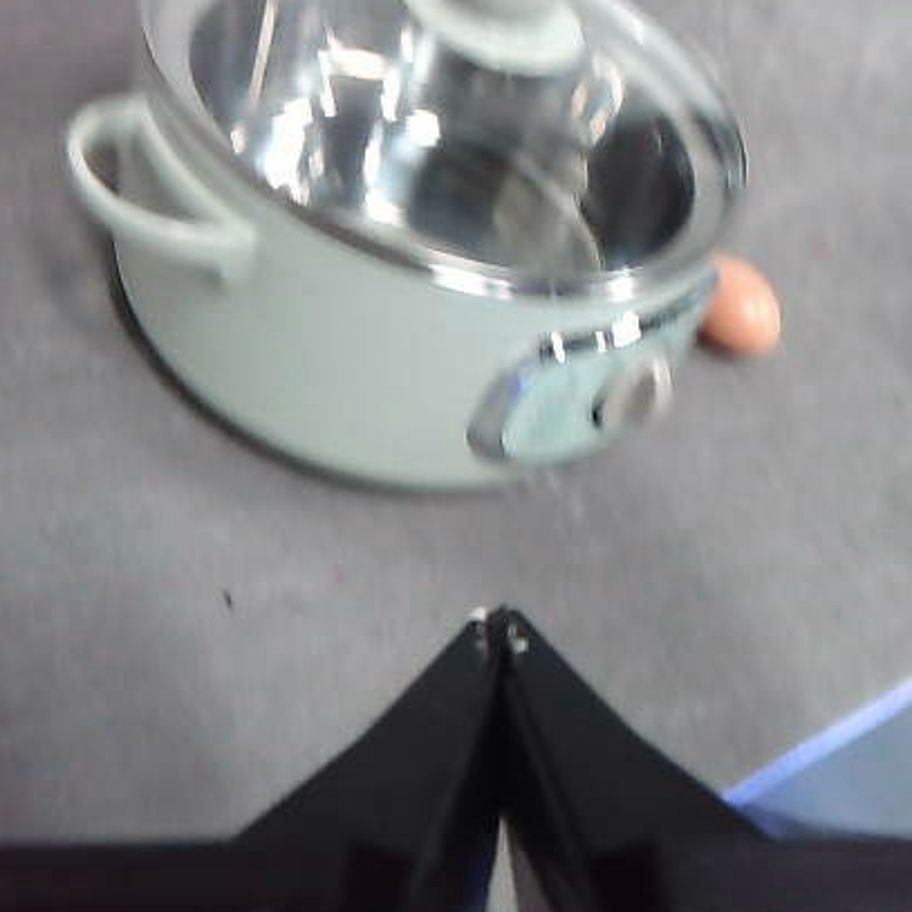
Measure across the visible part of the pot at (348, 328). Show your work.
True size ~ 21.5 cm
Edges: (143, 77), (704, 307)
Apparent size = sqrt((704 - 143)**2 + (307 - 77)**2) = 606 px
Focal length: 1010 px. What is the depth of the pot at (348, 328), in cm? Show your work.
Depth = focal length * true size / apparent size = 1010 * 21.5 / 606 = 35.8 cm
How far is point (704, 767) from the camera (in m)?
0.401
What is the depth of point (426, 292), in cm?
32.2
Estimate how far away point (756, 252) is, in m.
0.630
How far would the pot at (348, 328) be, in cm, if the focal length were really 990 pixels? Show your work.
Depth = focal length * true size / apparent size = 990 * 21.5 / 606 = 35.1 cm
